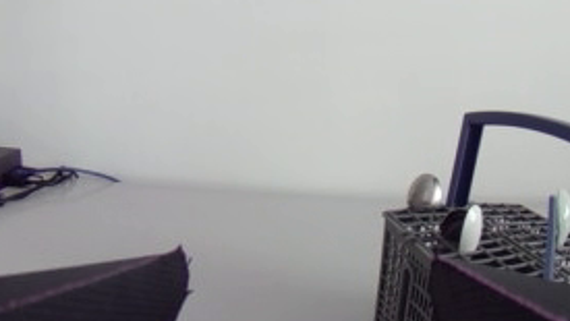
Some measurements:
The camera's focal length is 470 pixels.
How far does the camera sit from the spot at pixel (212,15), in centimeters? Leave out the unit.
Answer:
76.1
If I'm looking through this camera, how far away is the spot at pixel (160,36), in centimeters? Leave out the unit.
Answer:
77.3
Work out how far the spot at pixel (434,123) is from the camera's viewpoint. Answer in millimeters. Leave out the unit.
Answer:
783
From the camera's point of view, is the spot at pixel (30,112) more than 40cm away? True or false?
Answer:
true
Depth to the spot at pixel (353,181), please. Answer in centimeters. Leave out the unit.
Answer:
81.6
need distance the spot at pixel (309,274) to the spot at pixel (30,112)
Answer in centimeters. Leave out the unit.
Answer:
64.1
